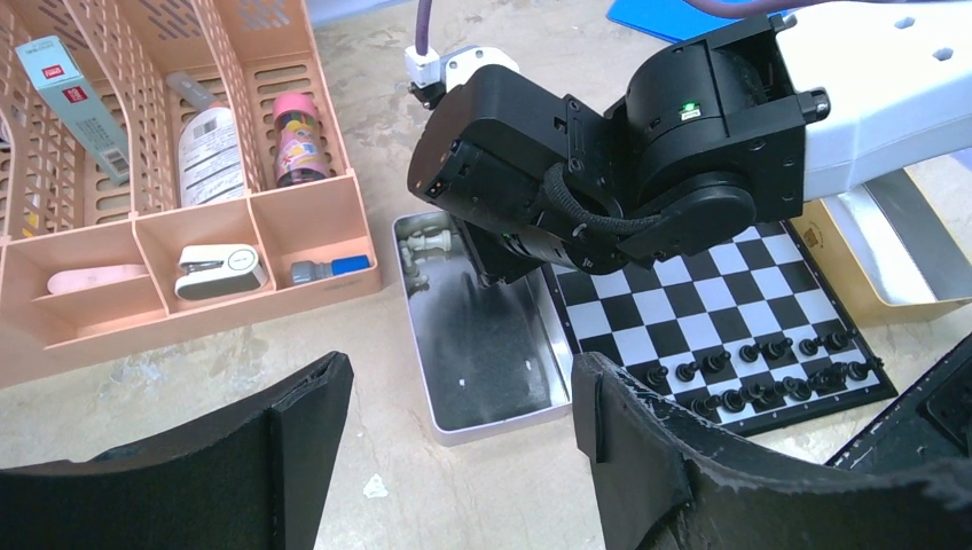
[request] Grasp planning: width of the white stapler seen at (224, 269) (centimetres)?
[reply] 3.9 cm.
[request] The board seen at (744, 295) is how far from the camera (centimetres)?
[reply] 46.0 cm.
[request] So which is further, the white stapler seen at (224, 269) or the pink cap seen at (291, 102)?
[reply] The pink cap.
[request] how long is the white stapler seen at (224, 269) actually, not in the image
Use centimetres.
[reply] 6.0 cm.
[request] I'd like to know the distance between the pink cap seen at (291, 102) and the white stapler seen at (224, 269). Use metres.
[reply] 0.198 m.
